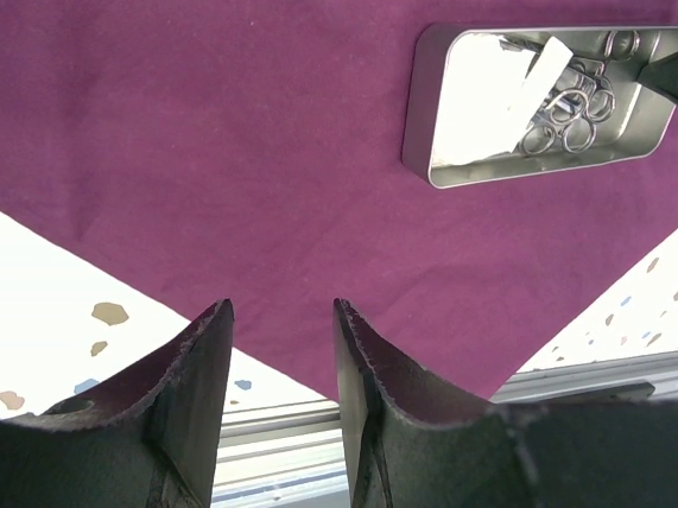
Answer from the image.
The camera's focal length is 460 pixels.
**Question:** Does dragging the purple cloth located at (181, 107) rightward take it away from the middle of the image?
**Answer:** no

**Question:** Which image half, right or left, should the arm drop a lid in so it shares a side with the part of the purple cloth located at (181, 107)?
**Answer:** left

